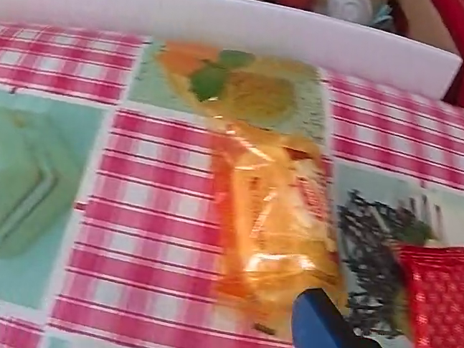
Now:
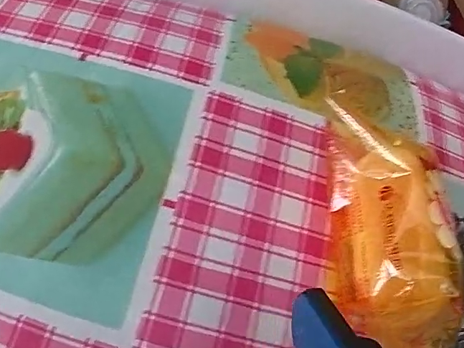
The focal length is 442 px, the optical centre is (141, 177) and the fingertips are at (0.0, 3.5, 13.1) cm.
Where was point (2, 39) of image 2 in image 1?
out of view
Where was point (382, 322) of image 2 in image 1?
[268, 301]
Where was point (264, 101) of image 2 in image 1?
[166, 113]
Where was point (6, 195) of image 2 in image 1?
out of view
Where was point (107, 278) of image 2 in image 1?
[29, 269]
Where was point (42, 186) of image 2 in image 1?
out of view
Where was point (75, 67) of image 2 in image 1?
[7, 99]
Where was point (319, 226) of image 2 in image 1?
[213, 218]
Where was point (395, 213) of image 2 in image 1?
[261, 200]
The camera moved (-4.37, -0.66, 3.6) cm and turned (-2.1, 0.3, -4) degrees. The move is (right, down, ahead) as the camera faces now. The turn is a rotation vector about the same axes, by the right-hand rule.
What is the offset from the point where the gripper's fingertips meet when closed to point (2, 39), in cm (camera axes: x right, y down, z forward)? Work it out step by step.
Match in image 1: out of view, so can't triangulate
Depth: about 21.4 cm
Right of the camera: about -7.2 cm
Down from the camera: about -7.2 cm
Offset = (right, down, depth) - fingertips = (-7.2, -7.2, 21.4) - (0.0, 3.5, 13.1) = (-7.2, -10.7, 8.3) cm
Would the fingertips close on that exact spot? no
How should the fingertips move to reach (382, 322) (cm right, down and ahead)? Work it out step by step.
Match in image 1: (268, 301)
Lens distortion: too large to triangulate
Depth: about 13.5 cm
Right of the camera: about 8.6 cm
Down from the camera: about 5.2 cm
Offset = (right, down, depth) - fingertips = (8.6, 5.2, 13.5) - (0.0, 3.5, 13.1) = (8.6, 1.7, 0.4) cm
Would the fingertips close on that exact spot? no
